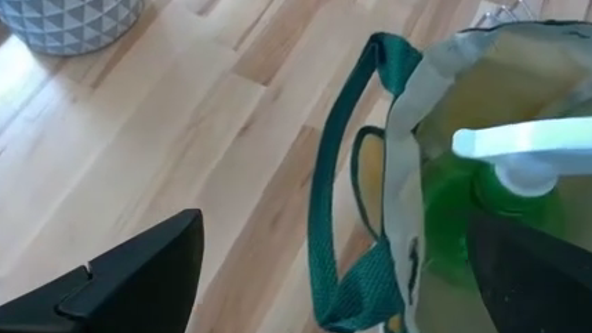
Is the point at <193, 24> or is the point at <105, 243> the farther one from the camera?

the point at <193, 24>

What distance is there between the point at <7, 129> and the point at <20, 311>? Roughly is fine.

approximately 15 in

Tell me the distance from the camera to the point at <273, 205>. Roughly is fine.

approximately 13 in

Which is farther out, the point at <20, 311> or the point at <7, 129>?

the point at <7, 129>

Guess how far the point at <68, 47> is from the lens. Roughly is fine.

approximately 15 in

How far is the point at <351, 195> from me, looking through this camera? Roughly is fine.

approximately 13 in

